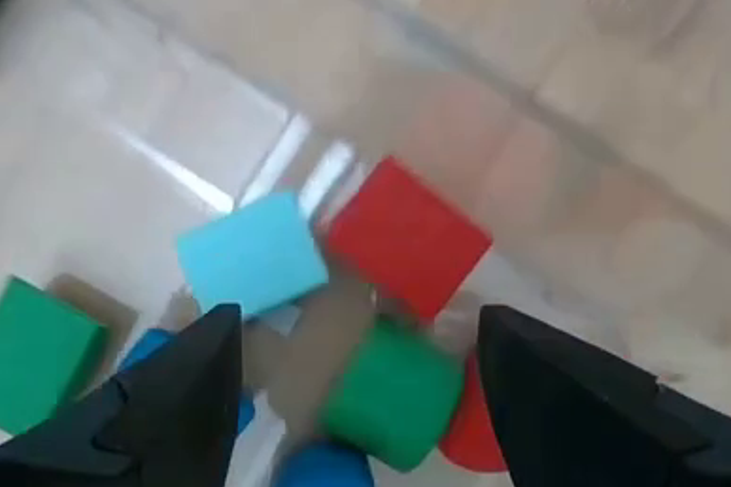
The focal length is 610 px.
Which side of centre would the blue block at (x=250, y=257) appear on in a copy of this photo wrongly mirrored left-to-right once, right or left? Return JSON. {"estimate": "right"}
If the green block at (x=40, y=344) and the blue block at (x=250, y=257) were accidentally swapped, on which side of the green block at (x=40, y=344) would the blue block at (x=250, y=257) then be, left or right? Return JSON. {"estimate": "left"}
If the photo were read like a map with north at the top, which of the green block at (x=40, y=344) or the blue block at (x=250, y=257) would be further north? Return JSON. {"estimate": "the blue block"}
